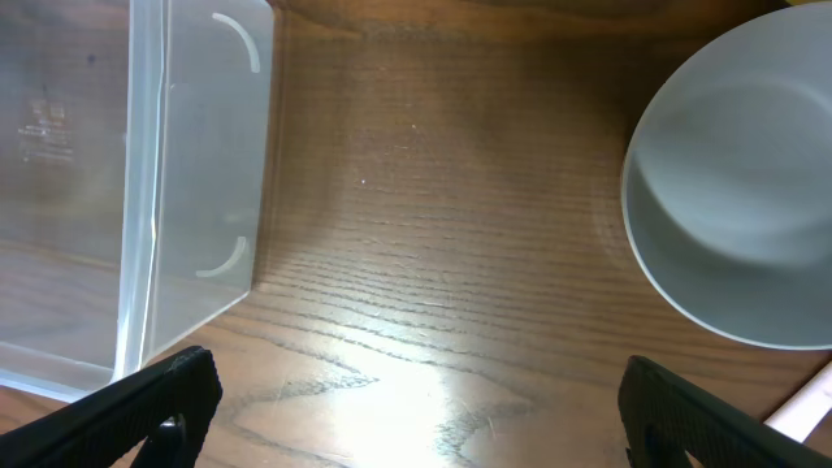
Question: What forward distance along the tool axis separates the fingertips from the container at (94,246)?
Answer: 15.7 centimetres

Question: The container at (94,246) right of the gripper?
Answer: no

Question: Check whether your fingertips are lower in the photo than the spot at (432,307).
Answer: yes

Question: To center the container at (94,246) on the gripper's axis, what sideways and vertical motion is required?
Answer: 19.7 centimetres to the left; 4.3 centimetres down

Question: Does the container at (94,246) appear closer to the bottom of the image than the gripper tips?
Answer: no

